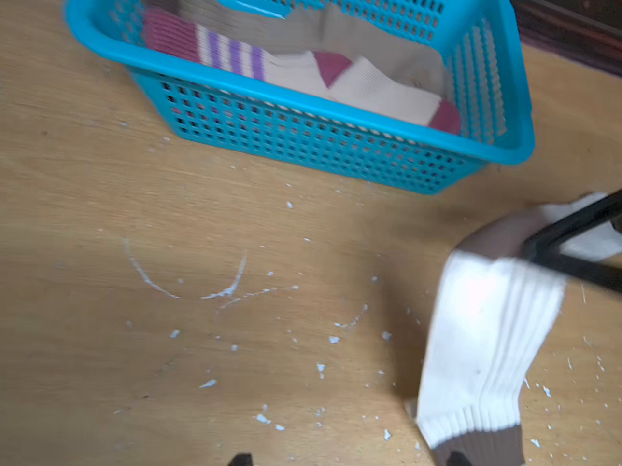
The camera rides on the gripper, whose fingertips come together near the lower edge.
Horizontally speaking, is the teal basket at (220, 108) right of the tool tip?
nope
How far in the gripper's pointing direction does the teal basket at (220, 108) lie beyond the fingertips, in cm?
Still 22.0 cm.
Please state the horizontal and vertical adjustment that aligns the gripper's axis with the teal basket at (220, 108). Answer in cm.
Move 9.2 cm left and 8.7 cm up.
